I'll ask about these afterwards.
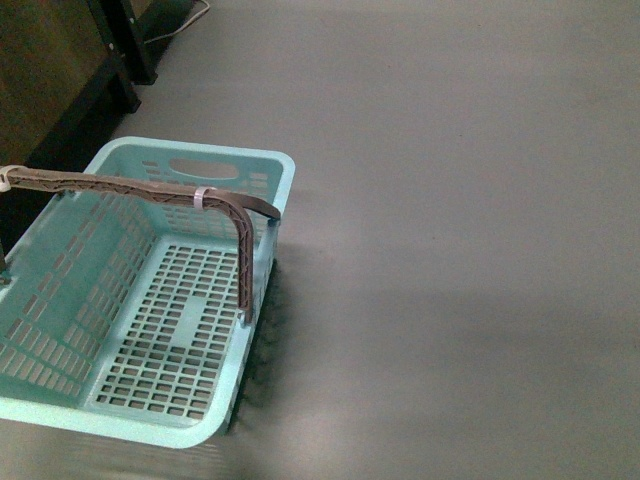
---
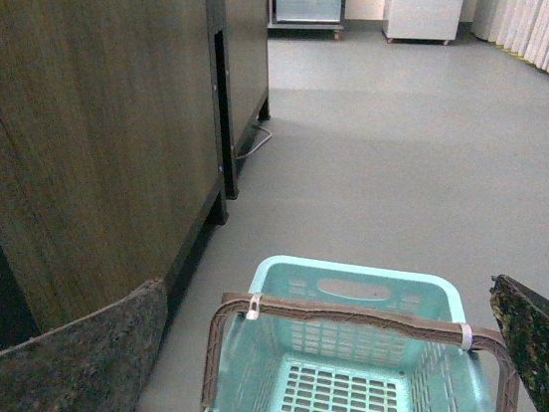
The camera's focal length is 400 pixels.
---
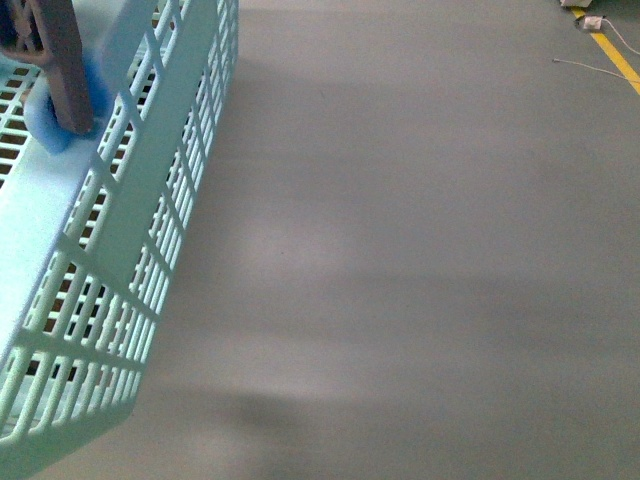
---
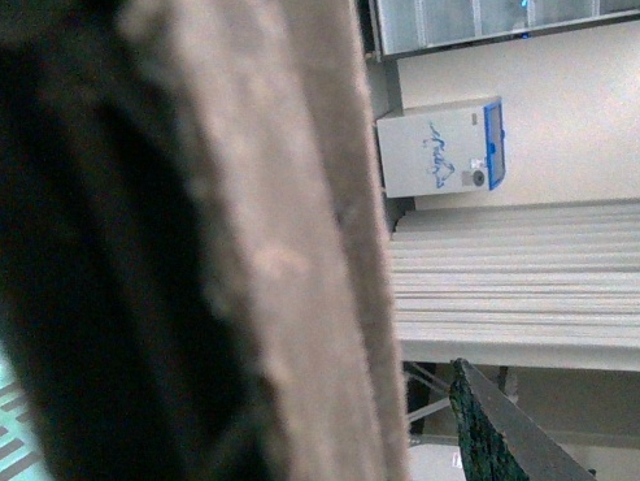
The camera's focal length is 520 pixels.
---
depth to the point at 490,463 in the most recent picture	3.1 inches
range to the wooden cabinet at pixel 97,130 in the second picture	18.0 inches
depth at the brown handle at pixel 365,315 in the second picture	14.3 inches
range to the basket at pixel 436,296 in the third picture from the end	22.1 inches
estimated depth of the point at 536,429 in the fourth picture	2.9 inches
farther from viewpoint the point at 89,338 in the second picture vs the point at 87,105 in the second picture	the point at 87,105 in the second picture
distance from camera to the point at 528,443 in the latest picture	2.8 inches
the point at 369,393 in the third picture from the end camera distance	24.6 inches
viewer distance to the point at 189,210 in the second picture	30.4 inches
